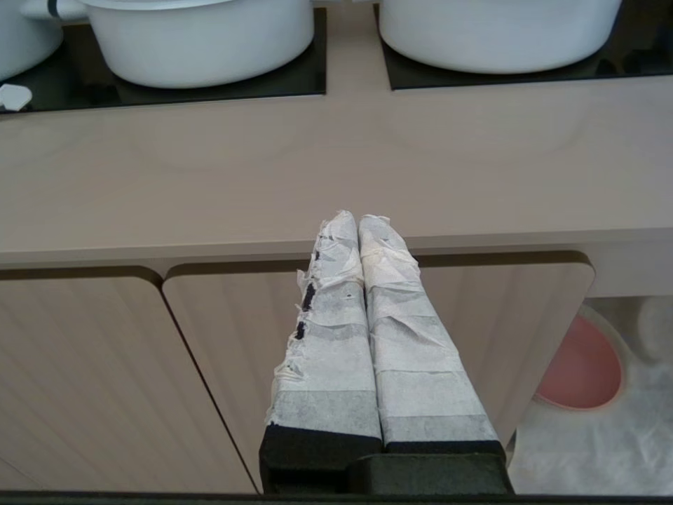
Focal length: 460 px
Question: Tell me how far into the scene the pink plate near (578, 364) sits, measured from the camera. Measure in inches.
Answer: Around 29.3 inches

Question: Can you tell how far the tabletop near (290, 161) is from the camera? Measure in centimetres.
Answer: Around 45.8 centimetres

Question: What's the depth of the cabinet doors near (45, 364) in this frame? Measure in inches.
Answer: Around 19.2 inches

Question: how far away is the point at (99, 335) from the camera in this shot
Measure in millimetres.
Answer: Around 452 millimetres

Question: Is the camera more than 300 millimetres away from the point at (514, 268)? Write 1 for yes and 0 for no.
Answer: 1

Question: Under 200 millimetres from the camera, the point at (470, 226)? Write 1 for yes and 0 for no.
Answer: 0

